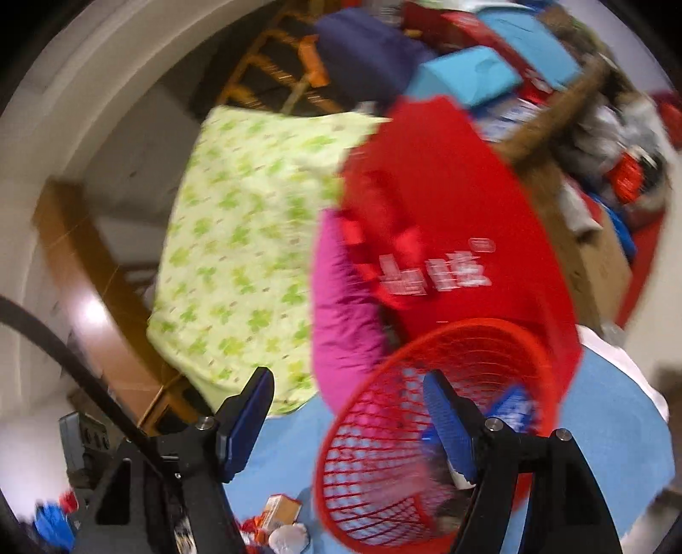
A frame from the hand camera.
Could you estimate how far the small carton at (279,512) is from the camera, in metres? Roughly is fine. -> Somewhere near 0.34 m.
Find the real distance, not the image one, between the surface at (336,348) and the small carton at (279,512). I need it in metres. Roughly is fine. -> That's roughly 0.32 m.
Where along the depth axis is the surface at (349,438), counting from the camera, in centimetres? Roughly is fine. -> Depth: 27 cm.
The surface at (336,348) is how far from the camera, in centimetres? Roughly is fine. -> About 40 cm.
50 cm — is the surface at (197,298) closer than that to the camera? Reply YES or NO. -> NO
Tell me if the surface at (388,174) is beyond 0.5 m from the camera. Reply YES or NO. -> NO
